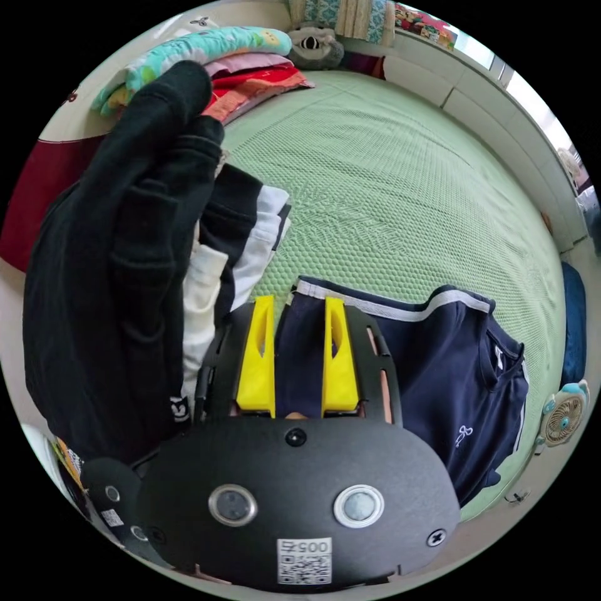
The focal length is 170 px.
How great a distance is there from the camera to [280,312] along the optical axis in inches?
6.08

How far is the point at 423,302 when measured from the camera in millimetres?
154

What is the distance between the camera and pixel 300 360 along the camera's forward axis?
0.480 ft
